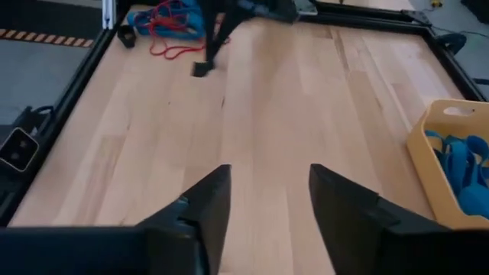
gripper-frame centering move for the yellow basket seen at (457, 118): 32.3cm to the right, 5.4cm down.
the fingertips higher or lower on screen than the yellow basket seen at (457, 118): Lower.
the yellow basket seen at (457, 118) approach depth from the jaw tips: 27.5cm.
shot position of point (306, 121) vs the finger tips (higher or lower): Higher.
